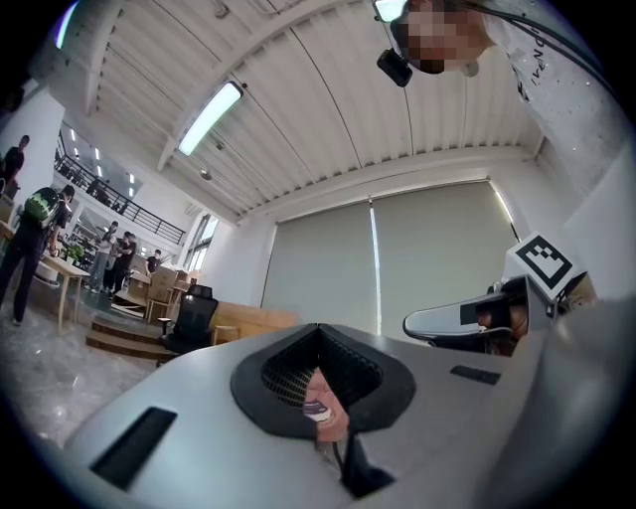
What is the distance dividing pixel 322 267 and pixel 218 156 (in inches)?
86.38

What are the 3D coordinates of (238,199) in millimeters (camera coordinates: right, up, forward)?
(-1488, 1017, 2616)

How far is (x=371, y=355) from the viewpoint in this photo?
0.064m

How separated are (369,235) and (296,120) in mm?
1562

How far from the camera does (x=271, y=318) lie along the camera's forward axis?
1.644m

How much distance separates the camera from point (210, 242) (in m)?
3.475

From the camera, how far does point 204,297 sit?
1.639 metres

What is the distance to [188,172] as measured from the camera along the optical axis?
1941 millimetres

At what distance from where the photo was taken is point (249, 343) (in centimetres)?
7.5

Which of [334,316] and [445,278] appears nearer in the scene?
[445,278]

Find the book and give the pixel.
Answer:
(317, 406)

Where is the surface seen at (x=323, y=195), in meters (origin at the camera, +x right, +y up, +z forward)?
(0.105, 0.848, 2.154)

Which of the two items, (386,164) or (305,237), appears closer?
(386,164)

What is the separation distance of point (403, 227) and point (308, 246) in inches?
49.81

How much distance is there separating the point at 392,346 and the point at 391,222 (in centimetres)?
184.6

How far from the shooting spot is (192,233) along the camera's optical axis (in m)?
3.722

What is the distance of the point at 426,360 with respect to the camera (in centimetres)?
5.3

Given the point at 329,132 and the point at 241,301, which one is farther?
the point at 241,301
